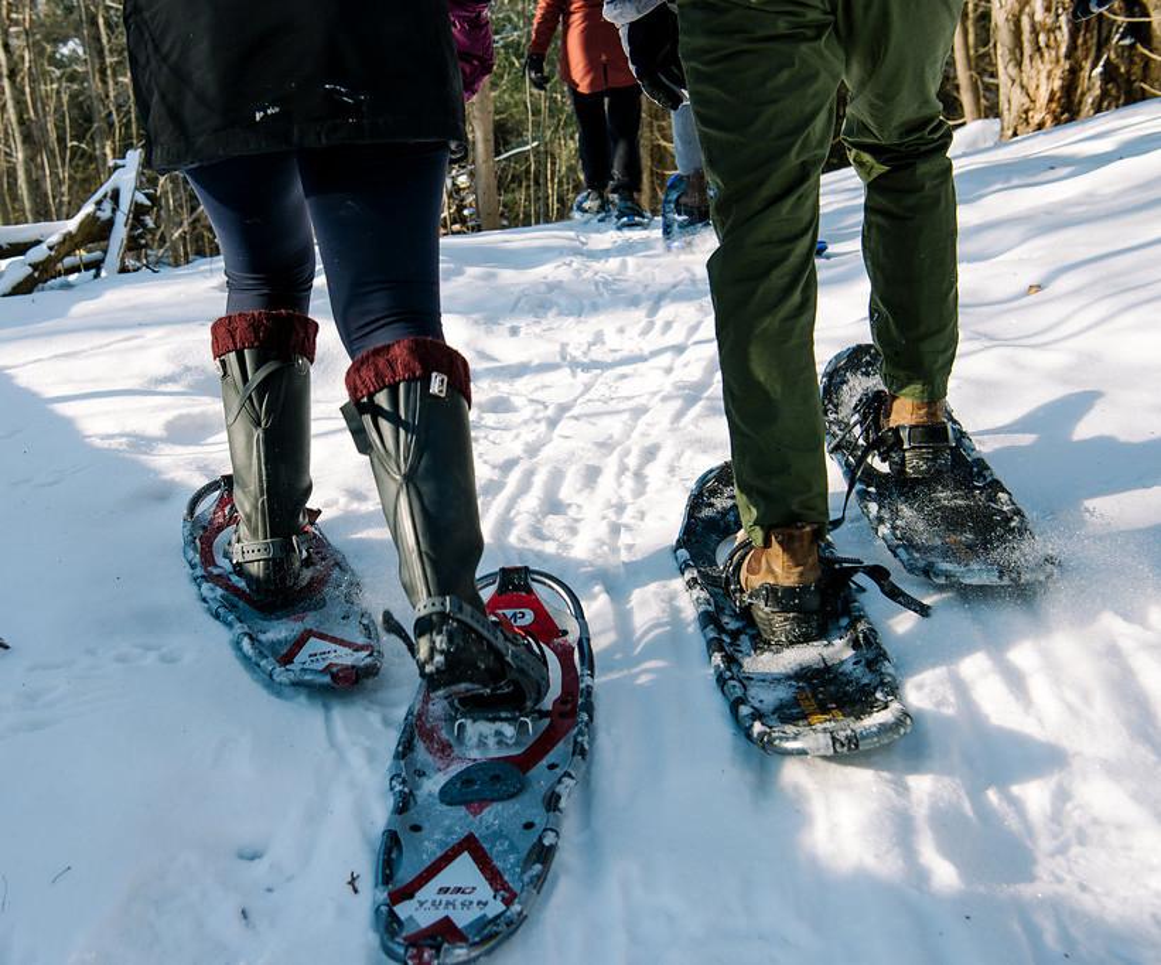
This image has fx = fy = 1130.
(1) What's the range from the camera to the tan leather hiking boot at (x=784, y=586)?
Solution: 1.36 m
(2) distance camera the snowshoe deck at (x=794, y=675)
Solution: 1.34 m
(3) i need the depth for the spot at pixel (x=365, y=310)
Solution: 1.20 m
(4) Distance of the rubber boot at (x=437, y=522) from the lens?
Solution: 1.16 m
(5) Can you tell how much farther the camera is from the spot at pixel (x=740, y=197) than from the spot at pixel (x=301, y=95)?
Solution: 0.17 m
